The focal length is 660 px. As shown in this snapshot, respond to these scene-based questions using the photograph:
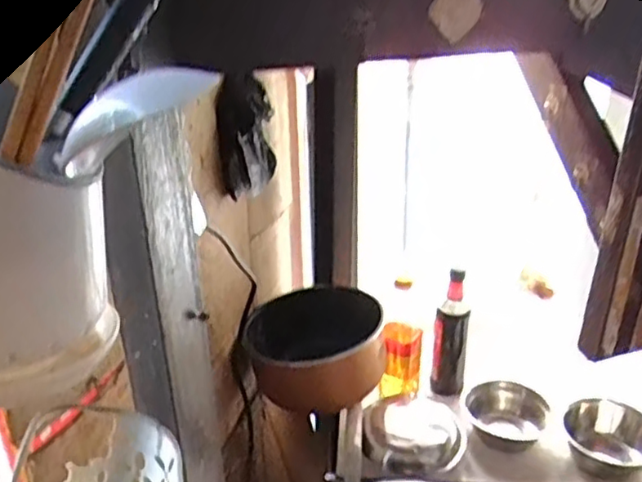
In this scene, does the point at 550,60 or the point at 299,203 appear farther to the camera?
the point at 299,203

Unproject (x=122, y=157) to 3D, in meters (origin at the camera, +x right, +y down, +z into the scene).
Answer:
(-0.135, -0.057, 0.446)

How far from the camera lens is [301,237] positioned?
127.9 centimetres

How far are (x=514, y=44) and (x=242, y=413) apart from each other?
68.0 cm

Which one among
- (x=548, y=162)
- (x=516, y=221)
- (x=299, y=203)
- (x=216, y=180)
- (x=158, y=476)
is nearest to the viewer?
(x=158, y=476)

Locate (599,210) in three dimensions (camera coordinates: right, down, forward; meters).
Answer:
(0.390, -0.043, 0.923)

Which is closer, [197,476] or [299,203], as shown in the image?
[197,476]

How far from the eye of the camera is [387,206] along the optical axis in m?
1.62

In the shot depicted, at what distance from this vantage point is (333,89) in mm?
997

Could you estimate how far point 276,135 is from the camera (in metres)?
1.07

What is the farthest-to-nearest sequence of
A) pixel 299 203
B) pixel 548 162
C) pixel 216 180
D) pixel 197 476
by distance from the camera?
1. pixel 299 203
2. pixel 548 162
3. pixel 216 180
4. pixel 197 476

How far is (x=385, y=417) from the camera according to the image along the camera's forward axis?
1.05 metres

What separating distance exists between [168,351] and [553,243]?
69.5 centimetres

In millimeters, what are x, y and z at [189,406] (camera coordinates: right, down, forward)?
(-117, 147, 584)

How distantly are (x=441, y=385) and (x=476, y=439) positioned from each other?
0.454 ft

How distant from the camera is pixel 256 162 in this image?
0.90m

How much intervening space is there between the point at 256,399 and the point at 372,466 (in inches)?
8.90

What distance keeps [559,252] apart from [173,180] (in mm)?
707

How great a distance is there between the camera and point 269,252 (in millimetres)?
1117

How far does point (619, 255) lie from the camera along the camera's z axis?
815 millimetres

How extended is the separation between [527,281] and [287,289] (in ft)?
1.36

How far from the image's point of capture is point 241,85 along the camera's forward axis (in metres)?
0.86

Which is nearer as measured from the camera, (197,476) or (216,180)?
(197,476)
